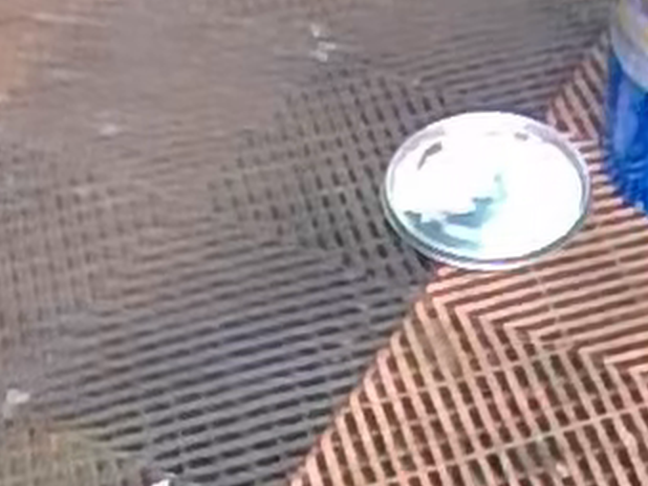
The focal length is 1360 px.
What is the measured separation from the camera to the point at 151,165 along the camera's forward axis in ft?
3.50

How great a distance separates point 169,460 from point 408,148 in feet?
1.01

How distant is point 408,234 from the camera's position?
100.0 cm

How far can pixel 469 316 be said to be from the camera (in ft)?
3.08

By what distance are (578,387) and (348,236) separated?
21.9cm

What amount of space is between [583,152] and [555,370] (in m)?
0.22

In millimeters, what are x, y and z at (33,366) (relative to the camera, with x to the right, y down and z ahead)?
(-197, 84, 955)

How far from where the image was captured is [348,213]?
3.343 ft

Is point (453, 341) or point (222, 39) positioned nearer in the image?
point (453, 341)

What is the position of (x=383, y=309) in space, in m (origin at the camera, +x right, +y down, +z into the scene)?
(0.041, 0.046, 0.949)

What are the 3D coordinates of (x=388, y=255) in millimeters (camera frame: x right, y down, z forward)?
(47, 9, 988)

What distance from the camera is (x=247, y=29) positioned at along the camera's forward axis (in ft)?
3.92

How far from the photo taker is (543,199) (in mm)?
995

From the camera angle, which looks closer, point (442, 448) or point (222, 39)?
point (442, 448)

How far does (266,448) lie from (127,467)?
0.09 m

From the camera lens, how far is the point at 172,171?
1.06 meters

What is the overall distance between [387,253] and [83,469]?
263mm

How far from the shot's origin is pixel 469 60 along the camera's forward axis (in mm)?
1129

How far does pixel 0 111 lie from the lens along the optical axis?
3.754ft

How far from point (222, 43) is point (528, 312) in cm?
39.3
